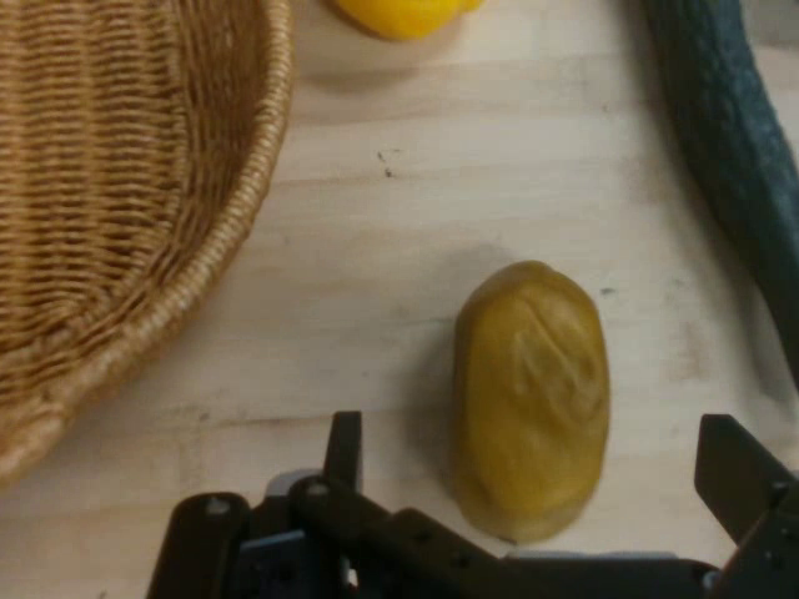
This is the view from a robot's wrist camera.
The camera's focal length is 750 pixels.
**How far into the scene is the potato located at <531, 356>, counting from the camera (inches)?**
Measured from the camera, the potato located at <531, 356> is 9.1 in away.

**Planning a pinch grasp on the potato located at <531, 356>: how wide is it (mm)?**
The real width of the potato located at <531, 356> is roughly 46 mm.

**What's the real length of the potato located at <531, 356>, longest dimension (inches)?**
From one end to the other, the potato located at <531, 356> is roughly 3.5 in.

